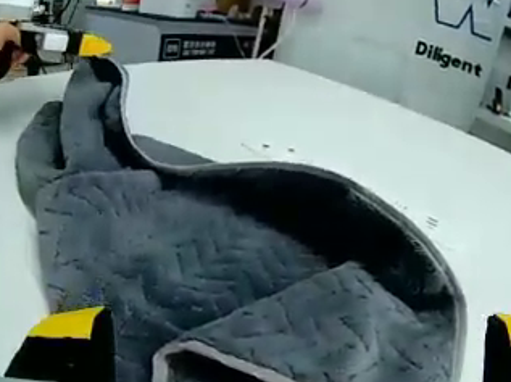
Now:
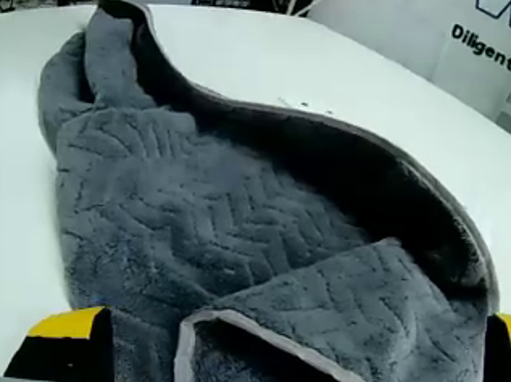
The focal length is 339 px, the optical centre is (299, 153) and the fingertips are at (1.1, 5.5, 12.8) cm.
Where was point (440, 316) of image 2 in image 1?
[406, 327]
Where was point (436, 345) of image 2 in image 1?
[402, 355]
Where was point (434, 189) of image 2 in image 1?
[383, 210]
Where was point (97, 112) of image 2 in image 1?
[68, 177]
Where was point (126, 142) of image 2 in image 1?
[95, 203]
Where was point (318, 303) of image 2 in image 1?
[277, 328]
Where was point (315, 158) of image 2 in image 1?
[270, 199]
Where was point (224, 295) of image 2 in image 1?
[192, 329]
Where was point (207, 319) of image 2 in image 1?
[175, 351]
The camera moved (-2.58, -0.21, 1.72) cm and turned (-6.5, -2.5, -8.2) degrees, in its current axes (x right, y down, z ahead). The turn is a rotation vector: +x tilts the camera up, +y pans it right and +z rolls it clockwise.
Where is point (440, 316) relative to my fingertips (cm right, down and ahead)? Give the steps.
Same point in image 1: (406, 327)
Lens distortion: too large to triangulate
Depth by eye ≈ 17.7 cm
Right of the camera ≈ 8.6 cm
Down from the camera ≈ 9.9 cm
From the fingertips = (right, down, depth) − fingertips = (8.6, 9.9, 17.7) − (1.1, 5.5, 12.8) = (7.5, 4.4, 4.9) cm
Would the fingertips close on that exact spot? no
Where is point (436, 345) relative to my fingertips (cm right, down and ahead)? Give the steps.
Same point in image 1: (402, 355)
Lens distortion: too large to triangulate
Depth by eye ≈ 15.1 cm
Right of the camera ≈ 7.4 cm
Down from the camera ≈ 10.3 cm
From the fingertips = (right, down, depth) − fingertips = (7.4, 10.3, 15.1) − (1.1, 5.5, 12.8) = (6.3, 4.8, 2.3) cm
Would the fingertips close on that exact spot? no
